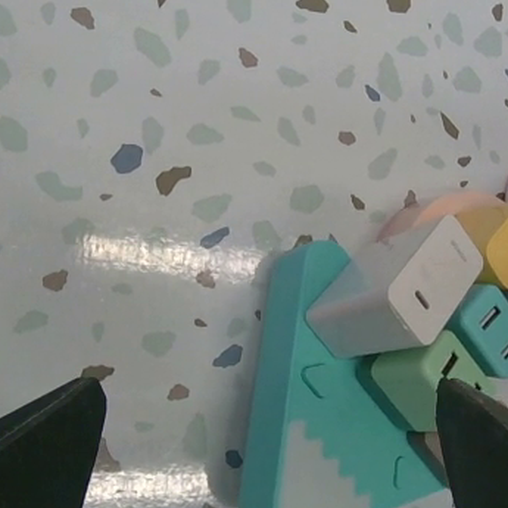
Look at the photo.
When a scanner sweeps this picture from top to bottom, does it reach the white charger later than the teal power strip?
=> no
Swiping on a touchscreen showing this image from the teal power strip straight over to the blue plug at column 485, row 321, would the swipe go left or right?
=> right
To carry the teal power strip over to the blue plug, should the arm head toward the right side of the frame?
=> yes
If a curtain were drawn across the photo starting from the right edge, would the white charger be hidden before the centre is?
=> yes
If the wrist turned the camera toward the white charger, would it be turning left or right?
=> right
